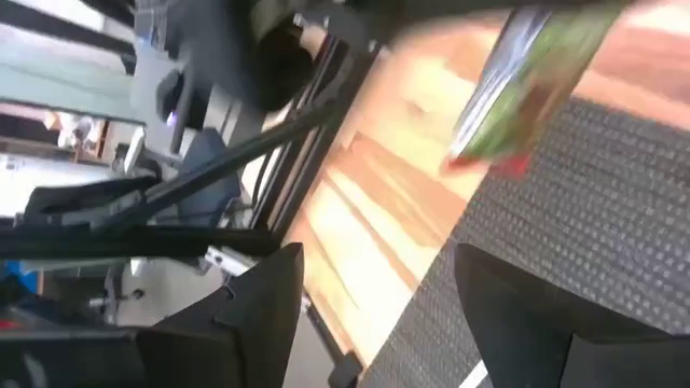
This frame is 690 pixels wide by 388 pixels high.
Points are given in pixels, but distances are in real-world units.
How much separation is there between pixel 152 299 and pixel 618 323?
4.25m

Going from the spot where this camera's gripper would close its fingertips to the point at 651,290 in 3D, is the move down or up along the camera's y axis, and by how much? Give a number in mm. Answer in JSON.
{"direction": "down", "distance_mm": 40}

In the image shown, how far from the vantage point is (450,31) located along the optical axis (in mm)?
342

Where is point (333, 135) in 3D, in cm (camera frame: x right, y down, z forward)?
(-1.6, -7.9, 45.4)

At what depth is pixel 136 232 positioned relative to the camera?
15.29 inches

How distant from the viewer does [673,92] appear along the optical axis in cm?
21.7

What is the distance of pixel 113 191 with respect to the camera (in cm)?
155.8

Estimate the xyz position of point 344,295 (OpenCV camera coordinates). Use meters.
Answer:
(-0.002, 0.118, 0.413)

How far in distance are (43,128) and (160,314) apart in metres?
2.36

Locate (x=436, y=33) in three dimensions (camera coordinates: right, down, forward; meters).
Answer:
(0.092, -0.166, 0.355)

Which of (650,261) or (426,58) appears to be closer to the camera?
(650,261)

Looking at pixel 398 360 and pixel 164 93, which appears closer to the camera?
pixel 398 360

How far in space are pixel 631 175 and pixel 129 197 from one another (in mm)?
441

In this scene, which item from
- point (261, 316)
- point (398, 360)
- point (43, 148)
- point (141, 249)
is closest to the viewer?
point (261, 316)

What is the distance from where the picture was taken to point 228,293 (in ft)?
0.23

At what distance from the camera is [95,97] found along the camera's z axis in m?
3.33

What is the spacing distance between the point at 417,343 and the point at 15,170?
388.8cm

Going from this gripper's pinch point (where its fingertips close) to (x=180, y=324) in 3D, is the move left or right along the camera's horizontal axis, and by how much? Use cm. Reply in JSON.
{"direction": "left", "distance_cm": 3.8}

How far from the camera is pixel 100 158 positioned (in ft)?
13.25

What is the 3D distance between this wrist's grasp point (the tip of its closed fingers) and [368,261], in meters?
0.29

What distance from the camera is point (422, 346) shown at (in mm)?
329

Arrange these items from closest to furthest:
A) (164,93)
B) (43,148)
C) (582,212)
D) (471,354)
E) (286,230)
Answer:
(582,212) → (471,354) → (286,230) → (164,93) → (43,148)

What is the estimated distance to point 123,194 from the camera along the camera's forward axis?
1.57 metres

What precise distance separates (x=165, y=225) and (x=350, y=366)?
273 mm

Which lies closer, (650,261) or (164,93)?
(650,261)

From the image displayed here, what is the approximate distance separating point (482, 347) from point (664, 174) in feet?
0.70

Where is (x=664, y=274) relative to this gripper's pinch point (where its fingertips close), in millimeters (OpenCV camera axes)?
(185, 29, 103)
